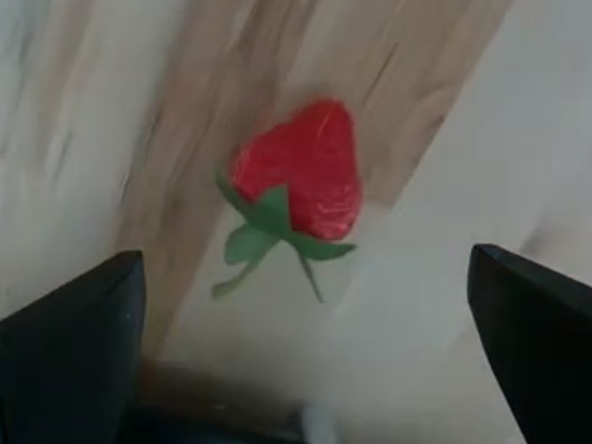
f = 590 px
In the wrist camera, up or down from the end effector centerline, how far is the red strawberry located at 298,179? [m]

Up by 0.008 meters

Would the red strawberry located at 298,179 remain out ahead of the end effector after it moves 0.01 meters forward?

Yes

